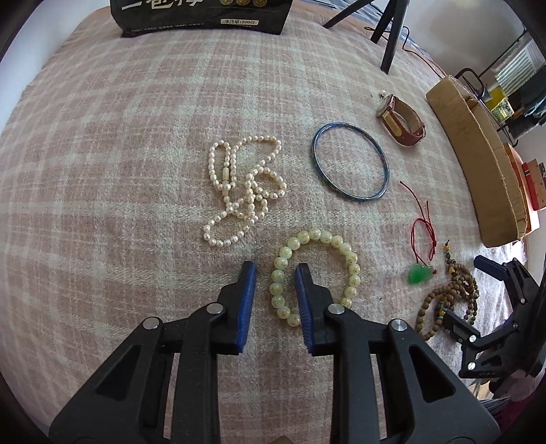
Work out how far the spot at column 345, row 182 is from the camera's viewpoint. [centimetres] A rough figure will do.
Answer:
15
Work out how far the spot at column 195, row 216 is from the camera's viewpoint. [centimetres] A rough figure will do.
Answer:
12
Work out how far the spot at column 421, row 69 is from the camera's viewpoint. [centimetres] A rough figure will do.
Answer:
29
